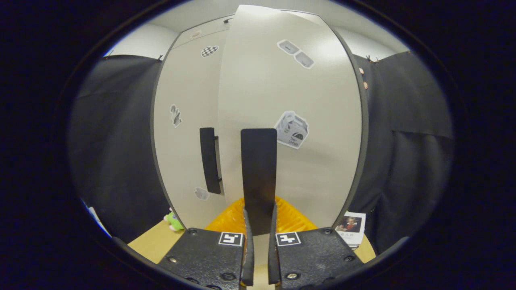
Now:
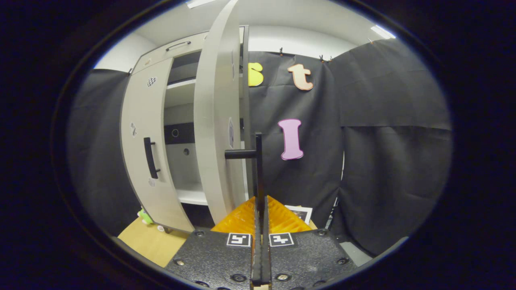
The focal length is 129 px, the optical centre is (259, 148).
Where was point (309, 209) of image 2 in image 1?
[363, 215]
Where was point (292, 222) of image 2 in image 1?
on the gripper
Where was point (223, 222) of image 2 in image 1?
on the gripper
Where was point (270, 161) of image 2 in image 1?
hidden
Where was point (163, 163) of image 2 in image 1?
[230, 169]
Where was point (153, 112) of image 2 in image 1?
[217, 89]
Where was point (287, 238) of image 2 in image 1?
on the gripper
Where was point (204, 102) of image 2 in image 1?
moved
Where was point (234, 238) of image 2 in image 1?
on the gripper
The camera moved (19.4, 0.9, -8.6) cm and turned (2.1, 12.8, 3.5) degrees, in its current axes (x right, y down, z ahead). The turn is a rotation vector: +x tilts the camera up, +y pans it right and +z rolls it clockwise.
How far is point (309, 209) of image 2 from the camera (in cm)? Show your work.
Same point in image 1: (363, 215)
Lens distortion: too large to triangulate
Depth by eye ≈ 59.2 cm
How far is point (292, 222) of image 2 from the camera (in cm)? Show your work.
Same point in image 1: it moves with the camera, so can't triangulate
Depth by eye ≈ 7.9 cm
